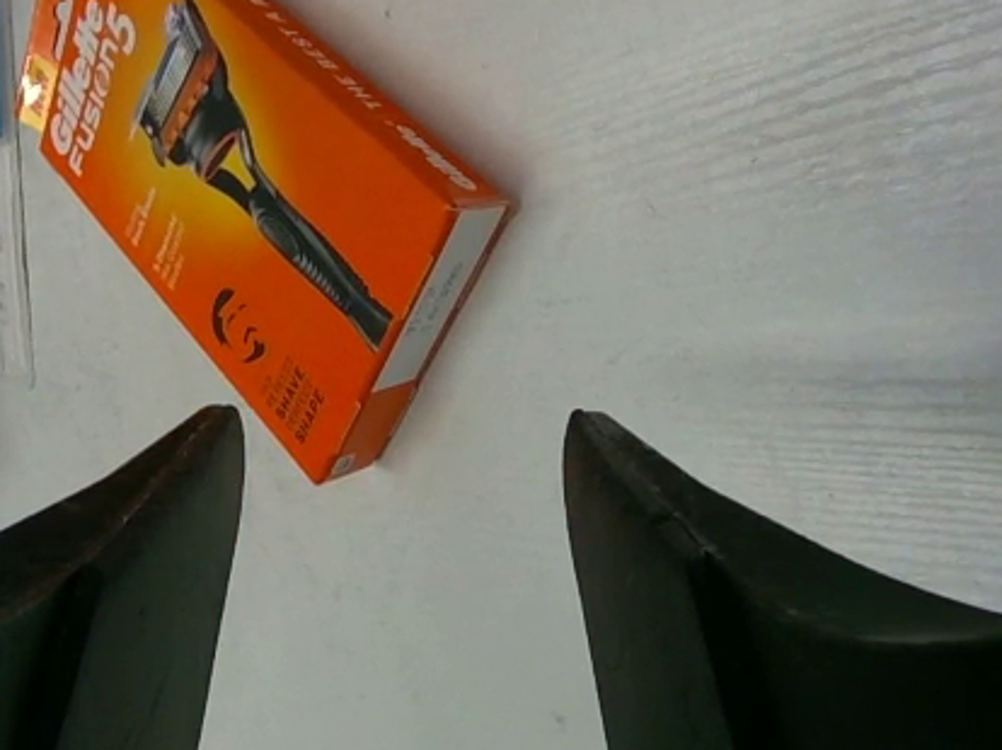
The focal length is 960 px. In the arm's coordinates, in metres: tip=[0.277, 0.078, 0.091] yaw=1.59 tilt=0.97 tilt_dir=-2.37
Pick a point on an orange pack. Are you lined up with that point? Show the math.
Orange pack: at (308, 231)
Where the gripper would land if it went straight down: (673, 311)
Error right in the picture ≈ -0.093 m
Error up in the picture ≈ 0.010 m
Picture right, in the arm's axes = (cos(yaw), sin(yaw)) = (cos(1.59), sin(1.59)) = (-0.019, 1.000)
Picture up, in the arm's axes = (-sin(yaw), cos(yaw)) = (-1.000, -0.019)
Move = error right · picture right + error up · picture up = -0.093 · (-0.019, 1.000) + 0.010 · (-1.000, -0.019) = (-0.008, -0.093) m
Goal = tip + move = (0.277, 0.078) + (-0.008, -0.093) = (0.269, -0.015) m
Distance to move = √((-0.008)² + (-0.093)²) = 0.093 m
Lined up (within 0.02 m)? 0.093 ≥ 0.02, so no
